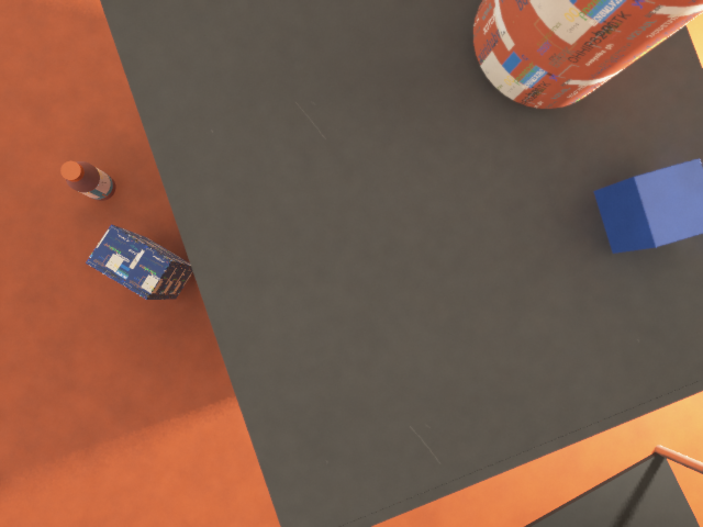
Please report the distance between the lens and the bottle located at (88, 180).
A) 39.0 cm
B) 18.2 cm
C) 83.4 cm
D) 8.5 cm
C
Can you see whether the box located at (140, 265) or point (303, 182) is farther from the camera?
A) the box located at (140, 265)
B) point (303, 182)
A
Please report the distance between the lens and the cube located at (654, 208).
A) 17.1 cm
B) 26.2 cm
B
How far back from the lens is point (339, 507)?
A) 27.5 cm
B) 18.7 cm
A
What's the distance between the cube located at (654, 208) and the box located at (140, 265)?
A) 147.6 cm
B) 67.9 cm
B
What is the Euclidean distance between the bottle located at (88, 180) and point (175, 334)?
A) 45.4 cm
B) 29.5 cm
B
